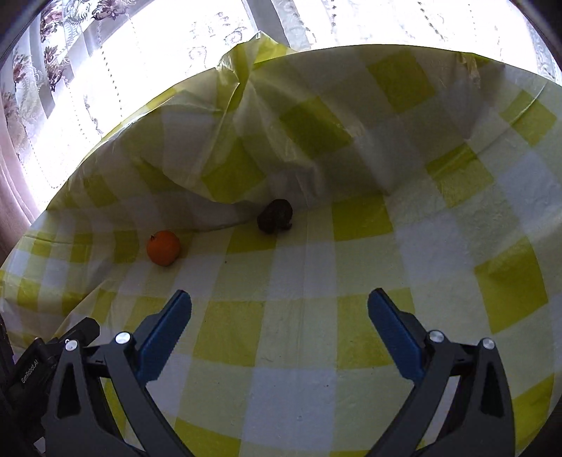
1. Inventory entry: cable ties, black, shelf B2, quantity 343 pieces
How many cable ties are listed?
343 pieces
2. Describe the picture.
Black gripper fingers reach over a green and white checkered covering with a small orange round object and a small dark one on it, in front of sheer patterned curtains.
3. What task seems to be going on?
A gripper seems to be approaching two small round objects on a checkered cloth, perhaps to pick one up.
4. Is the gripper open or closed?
It is open.
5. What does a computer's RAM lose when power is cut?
Its stored data
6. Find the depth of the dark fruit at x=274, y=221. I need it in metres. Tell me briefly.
About 0.212 meters.
